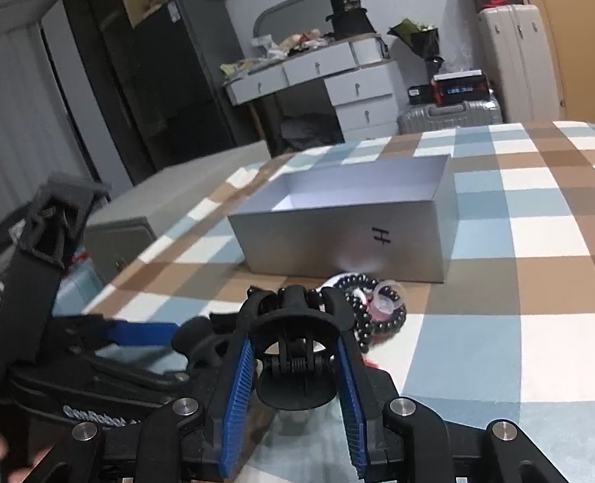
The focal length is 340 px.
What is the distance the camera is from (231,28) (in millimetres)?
2066

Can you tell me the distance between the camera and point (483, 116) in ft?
3.919

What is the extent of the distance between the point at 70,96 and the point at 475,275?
11.475 ft

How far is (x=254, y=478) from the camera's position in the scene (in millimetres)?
140

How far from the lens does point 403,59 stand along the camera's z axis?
5.745 ft

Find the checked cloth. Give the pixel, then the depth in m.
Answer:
(564, 344), 0.140 m

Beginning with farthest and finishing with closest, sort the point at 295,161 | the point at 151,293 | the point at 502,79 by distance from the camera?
the point at 502,79, the point at 295,161, the point at 151,293

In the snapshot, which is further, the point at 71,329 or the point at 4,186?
the point at 4,186

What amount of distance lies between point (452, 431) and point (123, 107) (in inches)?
116.05

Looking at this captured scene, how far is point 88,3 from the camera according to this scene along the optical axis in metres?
1.891

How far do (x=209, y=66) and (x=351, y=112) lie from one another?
94.3 cm

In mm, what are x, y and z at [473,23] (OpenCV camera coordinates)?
(1012, -1273, 1493)

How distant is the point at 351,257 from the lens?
0.255 meters

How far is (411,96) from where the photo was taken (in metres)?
1.427

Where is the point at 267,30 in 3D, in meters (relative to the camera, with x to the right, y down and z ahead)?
(-0.196, -1.408, 1.963)

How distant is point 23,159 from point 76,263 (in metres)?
2.551

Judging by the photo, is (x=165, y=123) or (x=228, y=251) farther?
(x=165, y=123)

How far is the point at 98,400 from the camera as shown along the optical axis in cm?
10.8
